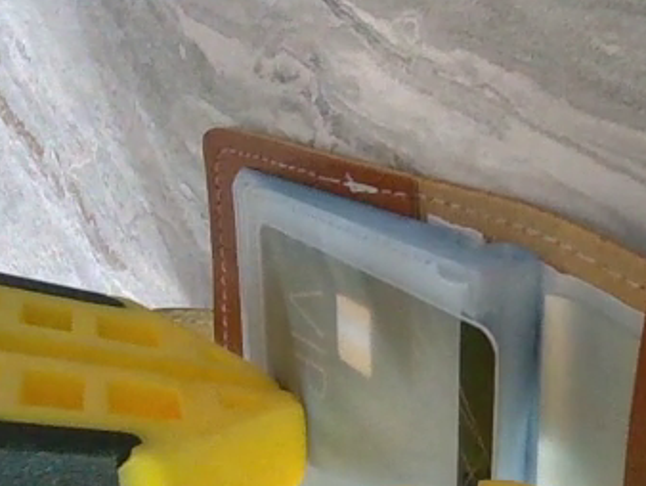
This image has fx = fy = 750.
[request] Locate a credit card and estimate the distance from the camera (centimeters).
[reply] x=371, y=349, 10 cm
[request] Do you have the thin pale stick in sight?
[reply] no
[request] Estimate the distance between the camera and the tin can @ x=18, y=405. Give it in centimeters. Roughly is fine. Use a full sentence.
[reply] I'd need a view that shows the tin can, and this one doesn't.
